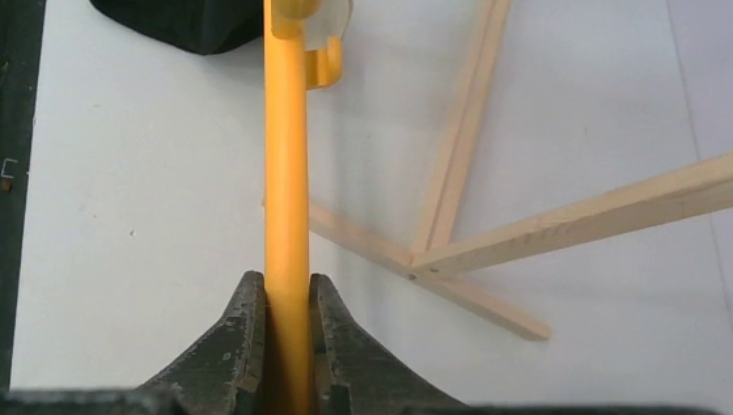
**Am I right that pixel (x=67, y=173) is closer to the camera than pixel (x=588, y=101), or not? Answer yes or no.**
yes

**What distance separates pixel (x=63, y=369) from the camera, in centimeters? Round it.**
33

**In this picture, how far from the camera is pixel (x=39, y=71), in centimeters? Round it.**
37

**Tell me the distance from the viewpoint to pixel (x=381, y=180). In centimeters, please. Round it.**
49

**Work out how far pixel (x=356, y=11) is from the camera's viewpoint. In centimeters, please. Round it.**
52

